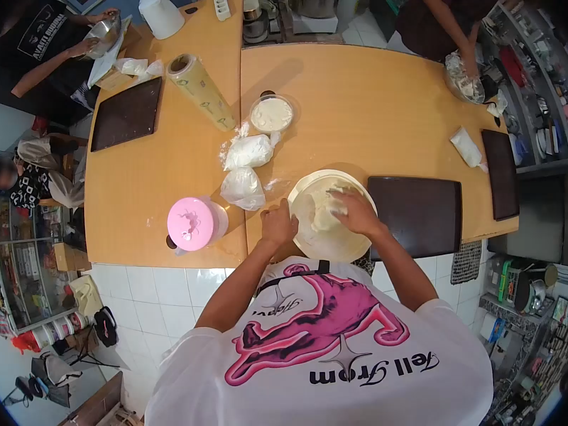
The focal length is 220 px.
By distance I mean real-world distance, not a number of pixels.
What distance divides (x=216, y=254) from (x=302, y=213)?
270 mm

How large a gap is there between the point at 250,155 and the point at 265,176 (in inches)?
3.04

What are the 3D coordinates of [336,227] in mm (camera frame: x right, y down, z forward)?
(141, 40, 580)

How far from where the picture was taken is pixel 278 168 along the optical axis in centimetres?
59.9

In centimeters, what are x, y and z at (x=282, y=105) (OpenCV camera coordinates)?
(-0.3, -30.9, 57.1)

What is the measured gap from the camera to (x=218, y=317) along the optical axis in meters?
0.349

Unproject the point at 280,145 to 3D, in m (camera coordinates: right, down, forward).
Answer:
(-0.008, -0.190, 0.596)

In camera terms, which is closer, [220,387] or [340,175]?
[220,387]

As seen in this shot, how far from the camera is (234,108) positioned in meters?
0.598

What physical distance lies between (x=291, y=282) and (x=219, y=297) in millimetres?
141

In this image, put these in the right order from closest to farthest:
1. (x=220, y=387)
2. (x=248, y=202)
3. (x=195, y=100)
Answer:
(x=220, y=387), (x=195, y=100), (x=248, y=202)

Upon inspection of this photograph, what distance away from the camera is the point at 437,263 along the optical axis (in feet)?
4.169

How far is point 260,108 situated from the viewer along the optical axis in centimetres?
57.5

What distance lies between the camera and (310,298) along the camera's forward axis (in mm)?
334

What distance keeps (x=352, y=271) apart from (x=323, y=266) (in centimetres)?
6.9

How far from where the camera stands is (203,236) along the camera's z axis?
1.491ft

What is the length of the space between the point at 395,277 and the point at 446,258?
1332 millimetres

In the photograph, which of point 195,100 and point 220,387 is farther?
point 195,100

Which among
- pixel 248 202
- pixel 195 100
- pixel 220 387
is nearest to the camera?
pixel 220 387

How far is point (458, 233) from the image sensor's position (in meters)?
0.562

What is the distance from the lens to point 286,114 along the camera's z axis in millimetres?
565

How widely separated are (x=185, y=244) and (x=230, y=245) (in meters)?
0.157
